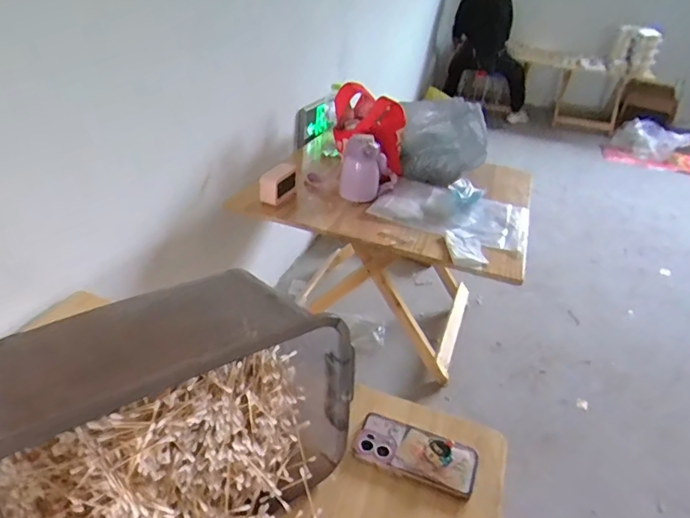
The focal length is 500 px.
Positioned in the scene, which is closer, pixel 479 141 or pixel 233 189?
pixel 233 189

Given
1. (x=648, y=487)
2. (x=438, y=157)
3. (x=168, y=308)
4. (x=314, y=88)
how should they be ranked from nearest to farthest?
(x=168, y=308) < (x=648, y=487) < (x=438, y=157) < (x=314, y=88)

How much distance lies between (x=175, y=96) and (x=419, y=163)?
823mm

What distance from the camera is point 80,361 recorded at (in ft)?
1.51

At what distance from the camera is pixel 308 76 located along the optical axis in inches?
79.22

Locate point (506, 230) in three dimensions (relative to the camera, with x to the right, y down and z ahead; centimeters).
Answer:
(45.2, -7.9, 139.9)

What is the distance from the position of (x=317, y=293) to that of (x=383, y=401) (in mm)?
1427

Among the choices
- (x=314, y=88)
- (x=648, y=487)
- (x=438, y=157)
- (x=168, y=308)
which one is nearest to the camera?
(x=168, y=308)

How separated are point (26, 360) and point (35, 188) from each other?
0.59 metres

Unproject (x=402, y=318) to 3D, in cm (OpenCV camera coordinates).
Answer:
(17.8, 18.3, 154.1)

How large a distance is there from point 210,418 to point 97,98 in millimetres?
821

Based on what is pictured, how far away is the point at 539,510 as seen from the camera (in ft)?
4.12

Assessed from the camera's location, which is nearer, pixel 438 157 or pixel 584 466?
pixel 584 466

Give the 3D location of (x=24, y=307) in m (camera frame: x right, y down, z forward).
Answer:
(-0.582, 0.087, 0.906)

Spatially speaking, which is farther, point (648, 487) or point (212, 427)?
point (648, 487)

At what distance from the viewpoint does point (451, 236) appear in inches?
51.24

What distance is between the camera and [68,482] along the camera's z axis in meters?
0.51

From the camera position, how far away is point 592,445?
4.913ft

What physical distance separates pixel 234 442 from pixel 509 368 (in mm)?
1467

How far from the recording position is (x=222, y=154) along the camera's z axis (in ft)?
4.45

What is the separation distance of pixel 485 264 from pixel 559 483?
2.143 ft

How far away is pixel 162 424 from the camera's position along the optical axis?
20.61 inches

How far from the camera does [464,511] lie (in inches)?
25.06
